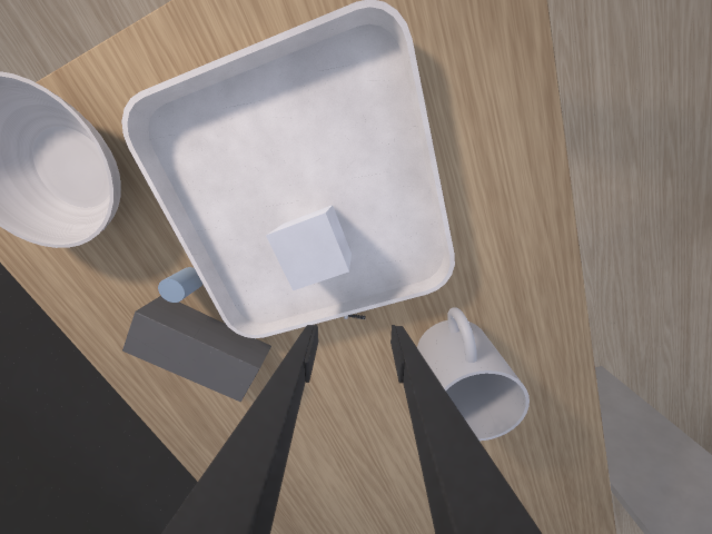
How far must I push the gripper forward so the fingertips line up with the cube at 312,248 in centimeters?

10.2 cm or so.

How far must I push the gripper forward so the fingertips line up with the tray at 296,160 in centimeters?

15.4 cm or so.

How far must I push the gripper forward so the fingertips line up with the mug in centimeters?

12.1 cm or so.

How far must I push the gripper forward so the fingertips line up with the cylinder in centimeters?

12.7 cm or so.

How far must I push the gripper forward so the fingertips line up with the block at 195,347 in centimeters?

12.1 cm or so.

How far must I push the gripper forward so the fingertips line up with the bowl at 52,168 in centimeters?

15.8 cm or so.

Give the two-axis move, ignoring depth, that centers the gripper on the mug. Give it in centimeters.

Move 13.6 cm to the right and 15.6 cm down to align with the mug.

